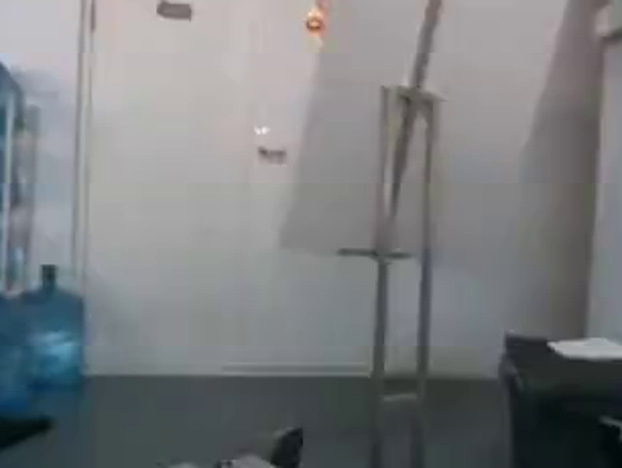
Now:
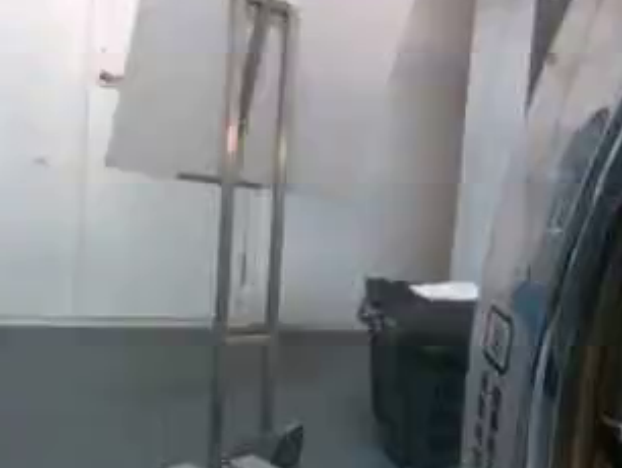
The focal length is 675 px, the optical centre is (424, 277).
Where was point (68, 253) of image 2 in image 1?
[234, 310]
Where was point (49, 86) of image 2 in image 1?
[220, 164]
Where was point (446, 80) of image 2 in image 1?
[577, 133]
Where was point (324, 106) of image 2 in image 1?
[465, 181]
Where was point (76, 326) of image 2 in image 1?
[241, 376]
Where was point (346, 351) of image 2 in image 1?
[488, 401]
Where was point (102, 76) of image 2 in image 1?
[261, 152]
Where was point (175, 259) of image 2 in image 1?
[326, 314]
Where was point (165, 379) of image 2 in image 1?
[321, 428]
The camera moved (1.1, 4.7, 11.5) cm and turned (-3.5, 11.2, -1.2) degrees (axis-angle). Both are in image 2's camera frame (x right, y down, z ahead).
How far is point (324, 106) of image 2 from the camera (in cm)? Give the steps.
Match in image 1: (465, 181)
Lens distortion: small
Corrected for the turn = (465, 181) rotated by (3.5, -11.2, 1.2) degrees = (335, 137)
Shift in y = 137 − 106 = 31 px
Pixels from centre = 137 − 277 = -140 px
Depth = (focal length × move down − pixels from centre × move ahead) ÷ shift = (675 × 4.7 − (-140) × 11.5) ÷ 31 = (3172.5 − (-1610)) ÷ 31 = 4782.5 ÷ 31 = 154.3 cm
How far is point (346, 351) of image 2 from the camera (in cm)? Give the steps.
Match in image 1: (488, 401)
Lens distortion: small
Corrected for the turn = (488, 401) rotated by (3.5, -11.2, 1.2) degrees = (353, 359)
Shift in y = 359 − 351 = 8 px, too small to triangulate
Depth ≈ 293.5 cm
